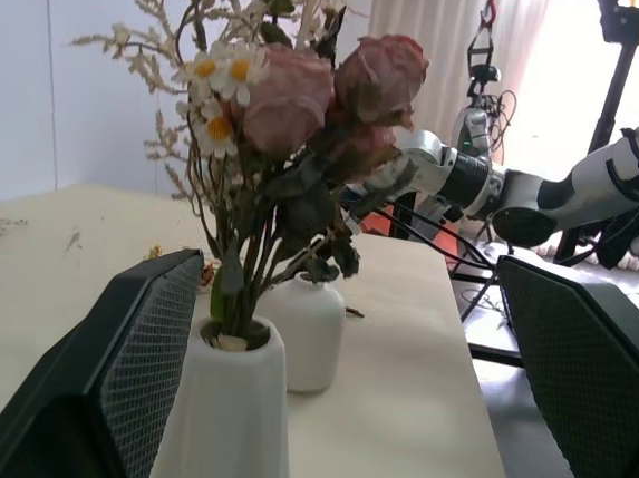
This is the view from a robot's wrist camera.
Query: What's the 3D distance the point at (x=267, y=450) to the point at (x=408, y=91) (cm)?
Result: About 16.4 cm
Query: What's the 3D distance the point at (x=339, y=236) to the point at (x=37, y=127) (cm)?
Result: About 79.3 cm
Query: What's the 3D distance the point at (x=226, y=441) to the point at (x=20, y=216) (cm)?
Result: About 68.1 cm
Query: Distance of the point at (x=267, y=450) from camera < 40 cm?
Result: Yep
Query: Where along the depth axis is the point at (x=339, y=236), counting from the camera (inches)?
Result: About 7.8 in
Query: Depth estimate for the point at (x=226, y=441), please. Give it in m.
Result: About 0.184 m
